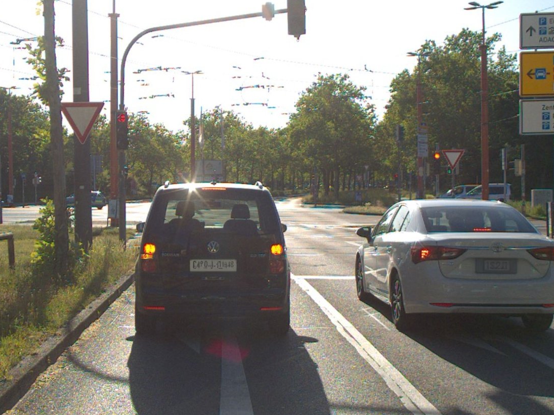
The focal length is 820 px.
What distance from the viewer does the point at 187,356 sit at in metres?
7.68

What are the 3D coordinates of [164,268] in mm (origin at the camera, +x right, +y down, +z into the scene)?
(-1168, 603, 8446)

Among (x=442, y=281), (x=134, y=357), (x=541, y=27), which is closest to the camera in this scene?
(x=134, y=357)

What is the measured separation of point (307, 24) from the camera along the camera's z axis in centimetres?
1745

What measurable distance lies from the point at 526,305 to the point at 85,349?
15.1ft

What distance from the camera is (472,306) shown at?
8.80m

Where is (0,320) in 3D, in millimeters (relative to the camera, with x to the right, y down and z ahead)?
(-2941, 1145, 8524)

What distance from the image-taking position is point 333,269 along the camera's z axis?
17109mm

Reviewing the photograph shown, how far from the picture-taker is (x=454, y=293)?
8.83 m

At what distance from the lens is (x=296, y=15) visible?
1741 cm

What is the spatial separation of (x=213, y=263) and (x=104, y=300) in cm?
273

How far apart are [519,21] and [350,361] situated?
57.8 feet

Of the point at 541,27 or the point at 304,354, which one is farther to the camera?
the point at 541,27

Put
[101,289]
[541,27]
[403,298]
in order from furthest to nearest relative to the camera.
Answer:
[541,27] > [101,289] > [403,298]

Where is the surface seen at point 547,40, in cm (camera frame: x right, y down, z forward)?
(755, -445, 2336)

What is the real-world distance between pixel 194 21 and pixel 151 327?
413 inches

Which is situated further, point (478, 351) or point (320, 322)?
point (320, 322)

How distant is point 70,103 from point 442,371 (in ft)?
31.6

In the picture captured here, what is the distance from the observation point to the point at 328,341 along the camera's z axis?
8.71 metres

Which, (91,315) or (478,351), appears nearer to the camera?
(478,351)

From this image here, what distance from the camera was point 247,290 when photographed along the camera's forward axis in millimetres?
8478

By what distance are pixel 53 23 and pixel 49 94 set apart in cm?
105

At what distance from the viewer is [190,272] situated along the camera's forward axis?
8526 mm
